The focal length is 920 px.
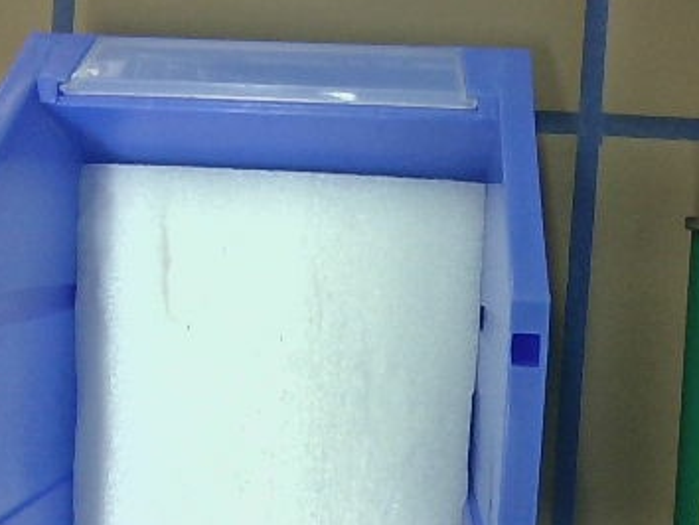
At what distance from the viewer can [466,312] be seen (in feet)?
1.25

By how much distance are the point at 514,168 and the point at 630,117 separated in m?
0.11

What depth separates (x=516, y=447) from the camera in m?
0.27

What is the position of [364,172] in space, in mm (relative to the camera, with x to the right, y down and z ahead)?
(6, -38, 387)

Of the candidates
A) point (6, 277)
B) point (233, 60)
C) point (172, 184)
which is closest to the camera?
point (6, 277)

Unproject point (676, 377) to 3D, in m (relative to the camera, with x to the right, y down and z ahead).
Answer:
(0.146, 0.052, 0.404)

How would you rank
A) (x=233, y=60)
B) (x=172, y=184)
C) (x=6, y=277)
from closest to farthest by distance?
(x=6, y=277) < (x=233, y=60) < (x=172, y=184)

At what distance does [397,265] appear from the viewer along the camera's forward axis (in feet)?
1.25

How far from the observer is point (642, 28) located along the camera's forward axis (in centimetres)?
40.1

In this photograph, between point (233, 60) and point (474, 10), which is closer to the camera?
point (233, 60)

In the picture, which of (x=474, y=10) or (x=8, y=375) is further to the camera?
(x=474, y=10)

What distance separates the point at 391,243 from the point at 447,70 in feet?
0.25

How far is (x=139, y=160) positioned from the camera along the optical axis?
1.274 ft

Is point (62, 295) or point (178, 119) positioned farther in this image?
point (62, 295)

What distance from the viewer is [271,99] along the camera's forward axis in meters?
0.35

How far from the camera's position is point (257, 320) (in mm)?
387

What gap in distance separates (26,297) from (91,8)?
0.478ft

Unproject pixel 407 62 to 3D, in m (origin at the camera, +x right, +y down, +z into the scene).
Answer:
(0.023, -0.078, 0.358)

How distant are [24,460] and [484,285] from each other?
0.19 metres

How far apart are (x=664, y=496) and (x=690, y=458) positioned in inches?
2.80

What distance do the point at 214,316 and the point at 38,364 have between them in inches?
2.83

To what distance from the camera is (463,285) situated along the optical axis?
0.38 m

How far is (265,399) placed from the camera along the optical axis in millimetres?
387
